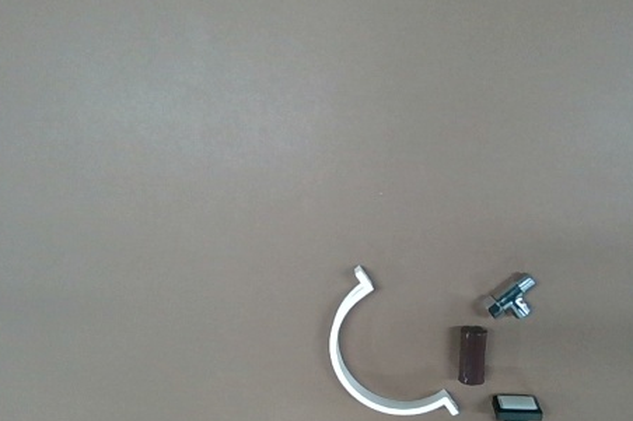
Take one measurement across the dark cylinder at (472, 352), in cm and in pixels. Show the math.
Actual size: about 6.4 cm
Edge pixels: (470, 383), (474, 326)
Apparent size = sqrt((474 - 470)^2 + (383 - 326)^2) = 57 px
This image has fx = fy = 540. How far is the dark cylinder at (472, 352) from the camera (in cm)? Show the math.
Depth = focal length * actual size / apparent size = 540 * 6.4 / 57 = 60.6 cm
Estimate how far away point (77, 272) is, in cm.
62.0
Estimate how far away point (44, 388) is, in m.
0.653
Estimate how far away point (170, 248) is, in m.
0.609
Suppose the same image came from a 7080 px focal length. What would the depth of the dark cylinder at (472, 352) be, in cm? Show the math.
Depth = focal length * actual size / apparent size = 7080 * 6.4 / 57 = 794.9 cm
